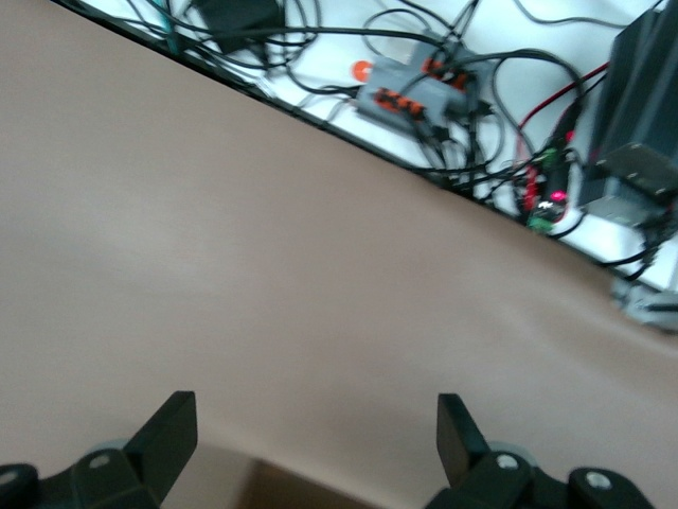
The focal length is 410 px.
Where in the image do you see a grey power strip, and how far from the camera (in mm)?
(408, 91), 456 mm

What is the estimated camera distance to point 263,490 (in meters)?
0.412

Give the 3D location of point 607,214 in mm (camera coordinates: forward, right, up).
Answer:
(482, 314, 53)

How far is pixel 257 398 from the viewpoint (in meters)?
0.424

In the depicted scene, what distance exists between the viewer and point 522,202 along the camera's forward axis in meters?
0.484

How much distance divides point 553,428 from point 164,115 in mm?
556

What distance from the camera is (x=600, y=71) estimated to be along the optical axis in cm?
51.3

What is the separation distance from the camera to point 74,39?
45.2 cm

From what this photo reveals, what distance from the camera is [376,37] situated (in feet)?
1.620

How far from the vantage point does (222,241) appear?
0.441m

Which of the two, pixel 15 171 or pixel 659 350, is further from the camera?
pixel 659 350

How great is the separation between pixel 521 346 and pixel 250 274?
0.313 metres

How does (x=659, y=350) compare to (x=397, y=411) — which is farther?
(x=659, y=350)

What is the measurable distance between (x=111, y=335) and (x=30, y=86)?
0.932 ft

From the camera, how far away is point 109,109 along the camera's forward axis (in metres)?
0.446

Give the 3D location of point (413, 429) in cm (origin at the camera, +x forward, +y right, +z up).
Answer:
(43.7, 7.6, -18.2)

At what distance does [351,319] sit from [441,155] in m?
0.215

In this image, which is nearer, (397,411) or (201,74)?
(397,411)
